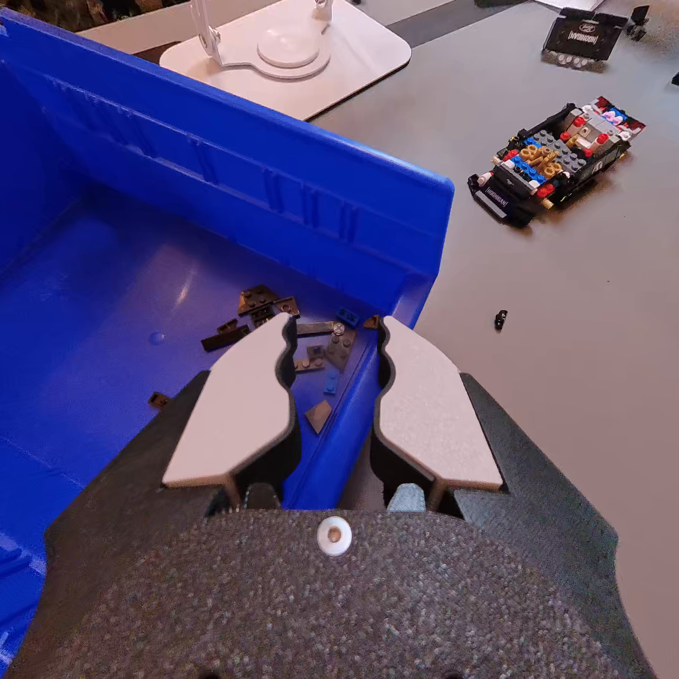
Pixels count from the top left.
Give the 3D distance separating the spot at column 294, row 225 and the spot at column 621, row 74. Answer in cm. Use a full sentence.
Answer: The segment joining the spot at column 294, row 225 and the spot at column 621, row 74 has a length of 41.7 cm.
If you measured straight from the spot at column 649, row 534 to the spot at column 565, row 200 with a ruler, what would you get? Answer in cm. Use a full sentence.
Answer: The 3D distance between the spot at column 649, row 534 and the spot at column 565, row 200 comes to 24.8 cm.
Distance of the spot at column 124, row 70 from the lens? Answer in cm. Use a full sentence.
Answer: The spot at column 124, row 70 appears at a camera distance of 13.9 cm.
